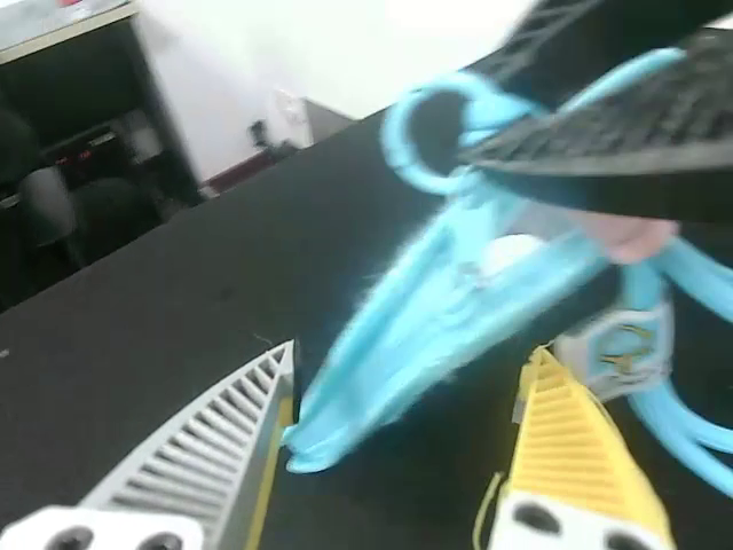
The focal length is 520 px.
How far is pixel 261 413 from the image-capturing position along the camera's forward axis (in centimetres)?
10.9

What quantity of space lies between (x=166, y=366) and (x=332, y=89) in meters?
1.197

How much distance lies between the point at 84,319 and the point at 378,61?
1.000 meters

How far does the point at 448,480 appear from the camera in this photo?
0.277 m

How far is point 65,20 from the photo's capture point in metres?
1.297

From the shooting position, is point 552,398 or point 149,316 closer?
point 552,398

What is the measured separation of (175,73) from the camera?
158.0 cm

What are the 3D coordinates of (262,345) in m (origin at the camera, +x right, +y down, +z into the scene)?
(-0.067, 0.056, 0.381)

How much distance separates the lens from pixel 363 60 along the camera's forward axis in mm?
1286

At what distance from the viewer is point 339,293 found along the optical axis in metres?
0.405

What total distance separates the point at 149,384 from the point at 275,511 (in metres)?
0.149

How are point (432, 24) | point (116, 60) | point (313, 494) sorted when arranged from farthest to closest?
point (116, 60) > point (432, 24) > point (313, 494)

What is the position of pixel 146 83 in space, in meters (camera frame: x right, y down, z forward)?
(-0.576, -0.514, 1.451)

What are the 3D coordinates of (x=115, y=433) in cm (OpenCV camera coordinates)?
(-16.0, 11.1, 35.1)

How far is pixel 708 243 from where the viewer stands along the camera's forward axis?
1.156 feet

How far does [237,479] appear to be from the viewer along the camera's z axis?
0.299 ft

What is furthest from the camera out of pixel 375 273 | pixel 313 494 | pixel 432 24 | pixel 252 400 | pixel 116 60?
pixel 116 60

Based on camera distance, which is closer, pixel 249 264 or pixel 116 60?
pixel 249 264

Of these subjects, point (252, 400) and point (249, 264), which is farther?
point (249, 264)

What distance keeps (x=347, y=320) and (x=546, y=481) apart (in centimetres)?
28.9

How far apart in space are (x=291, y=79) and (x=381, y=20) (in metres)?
0.451

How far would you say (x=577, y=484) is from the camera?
0.308ft

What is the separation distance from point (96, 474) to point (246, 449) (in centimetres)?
28.7
